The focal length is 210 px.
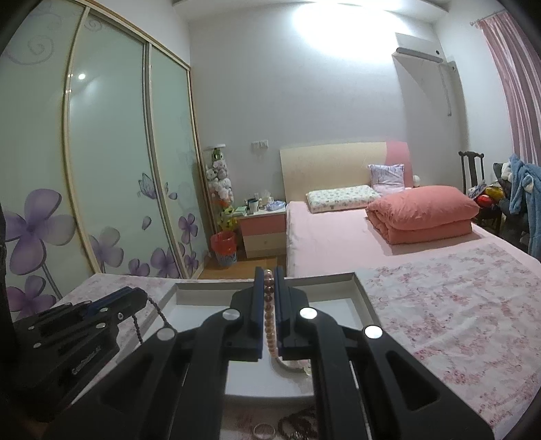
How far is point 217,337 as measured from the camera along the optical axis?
0.209ft

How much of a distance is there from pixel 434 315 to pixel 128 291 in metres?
0.376

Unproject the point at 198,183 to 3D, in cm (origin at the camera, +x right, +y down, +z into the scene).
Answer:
(-77.6, -39.8, 217.0)

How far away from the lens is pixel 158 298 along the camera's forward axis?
0.373m

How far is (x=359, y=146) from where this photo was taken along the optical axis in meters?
2.004

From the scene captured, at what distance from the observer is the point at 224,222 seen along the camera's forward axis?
217.8 centimetres

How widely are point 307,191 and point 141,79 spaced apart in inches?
75.34

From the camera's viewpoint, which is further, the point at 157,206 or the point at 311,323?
the point at 157,206

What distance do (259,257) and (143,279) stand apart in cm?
170.8

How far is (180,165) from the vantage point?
1805mm

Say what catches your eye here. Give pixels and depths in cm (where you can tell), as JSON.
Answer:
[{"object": "silver ring", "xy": [263, 432]}, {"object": "dark red bead bracelet", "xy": [298, 426]}, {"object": "pink pearl strand", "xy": [270, 318]}, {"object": "tray", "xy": [361, 295], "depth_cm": 28.2}]

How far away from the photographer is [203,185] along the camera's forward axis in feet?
7.398

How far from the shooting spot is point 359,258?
1003mm

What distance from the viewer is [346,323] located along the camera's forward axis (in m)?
0.260

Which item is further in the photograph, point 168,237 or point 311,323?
point 168,237

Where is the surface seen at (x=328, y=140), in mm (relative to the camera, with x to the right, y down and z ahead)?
(612, -843, 2079)

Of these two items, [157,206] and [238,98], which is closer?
[157,206]

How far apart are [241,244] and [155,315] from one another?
6.393 ft
